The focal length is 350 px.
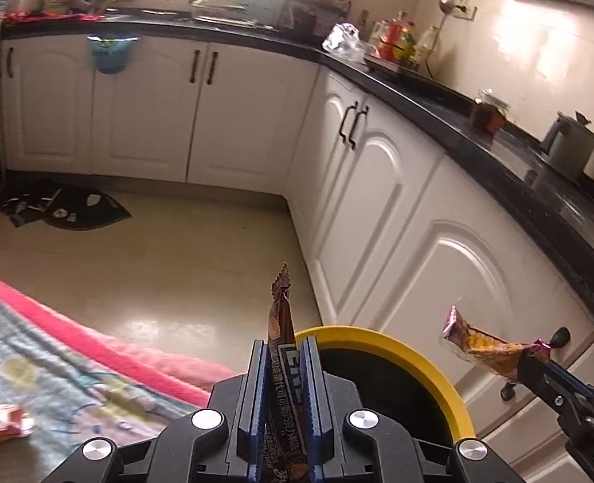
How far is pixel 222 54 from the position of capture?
1.109 metres

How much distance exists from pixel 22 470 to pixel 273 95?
1.299 m

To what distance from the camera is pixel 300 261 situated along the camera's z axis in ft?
4.364

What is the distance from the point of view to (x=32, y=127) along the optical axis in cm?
106.9

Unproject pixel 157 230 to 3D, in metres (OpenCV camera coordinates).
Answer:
(-0.521, -0.046, 1.259)

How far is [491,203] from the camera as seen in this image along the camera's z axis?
44.3cm

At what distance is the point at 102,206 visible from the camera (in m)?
1.262

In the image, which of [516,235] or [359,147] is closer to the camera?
[516,235]

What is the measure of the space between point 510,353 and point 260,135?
1278 millimetres

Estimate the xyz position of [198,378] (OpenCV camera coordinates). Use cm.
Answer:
(-7.8, 10.8, 25.8)

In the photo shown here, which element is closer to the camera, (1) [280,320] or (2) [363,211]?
(1) [280,320]

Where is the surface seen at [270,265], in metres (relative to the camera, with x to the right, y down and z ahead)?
(-0.094, 0.086, 1.277)

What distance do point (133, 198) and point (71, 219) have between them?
0.954ft

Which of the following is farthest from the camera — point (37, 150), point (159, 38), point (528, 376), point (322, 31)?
point (322, 31)

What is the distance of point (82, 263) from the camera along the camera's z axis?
3.344 ft

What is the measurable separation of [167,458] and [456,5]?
1796 millimetres

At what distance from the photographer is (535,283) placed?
1.168 feet

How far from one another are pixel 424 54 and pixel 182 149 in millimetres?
1101

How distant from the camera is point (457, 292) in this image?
0.494 meters

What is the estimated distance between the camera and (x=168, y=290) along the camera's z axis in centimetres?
105.0

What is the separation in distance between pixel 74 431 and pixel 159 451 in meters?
0.194

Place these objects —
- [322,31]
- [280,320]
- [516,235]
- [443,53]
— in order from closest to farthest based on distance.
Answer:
1. [280,320]
2. [516,235]
3. [443,53]
4. [322,31]

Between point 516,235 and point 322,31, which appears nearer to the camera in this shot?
point 516,235
